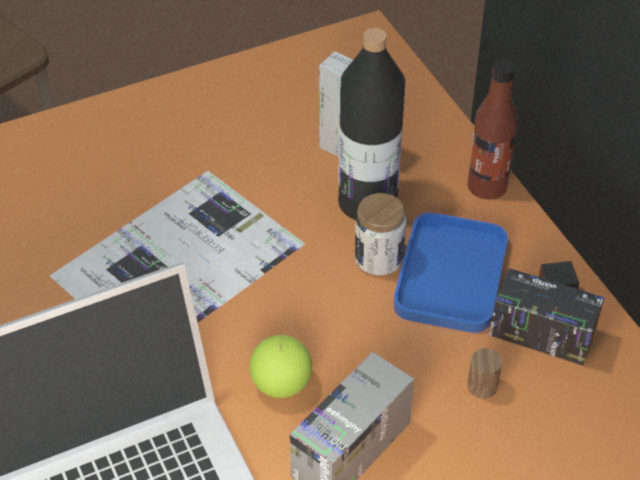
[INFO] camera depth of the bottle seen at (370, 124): 1.7 m.
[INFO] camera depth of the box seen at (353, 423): 1.5 m.
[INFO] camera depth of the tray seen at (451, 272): 1.8 m.
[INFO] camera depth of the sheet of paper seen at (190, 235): 1.9 m.
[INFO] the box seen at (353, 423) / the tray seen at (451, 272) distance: 0.4 m.
